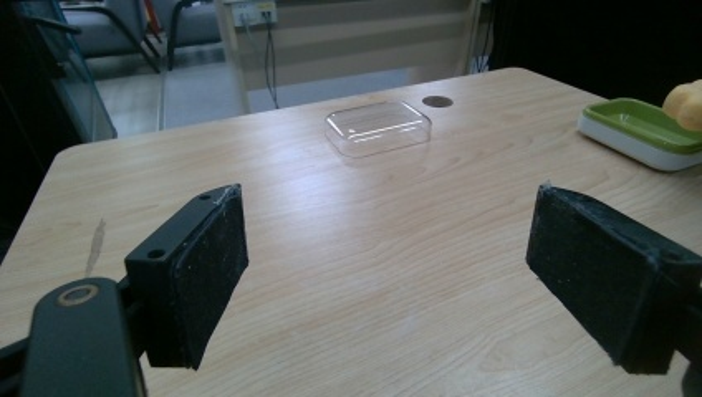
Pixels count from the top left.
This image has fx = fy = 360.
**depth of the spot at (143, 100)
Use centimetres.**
approximately 236.4 cm

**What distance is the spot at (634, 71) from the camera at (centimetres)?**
approximately 90.6 cm

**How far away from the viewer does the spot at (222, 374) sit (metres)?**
approximately 0.247 m

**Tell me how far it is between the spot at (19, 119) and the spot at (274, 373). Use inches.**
approximately 51.4 in

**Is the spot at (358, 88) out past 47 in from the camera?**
yes

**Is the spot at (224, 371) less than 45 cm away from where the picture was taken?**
yes

